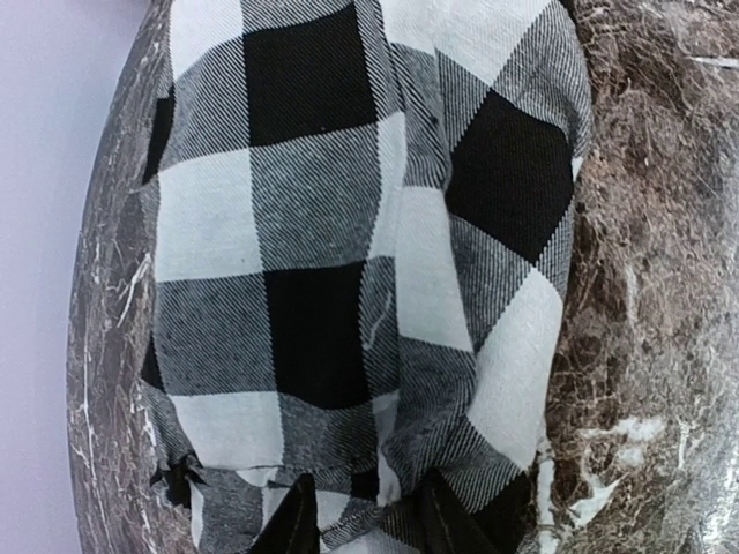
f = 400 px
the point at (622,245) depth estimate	102mm
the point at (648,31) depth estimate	96mm
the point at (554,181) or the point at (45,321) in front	the point at (554,181)
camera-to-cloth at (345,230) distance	109mm
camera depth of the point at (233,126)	110mm
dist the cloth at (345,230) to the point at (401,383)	44mm
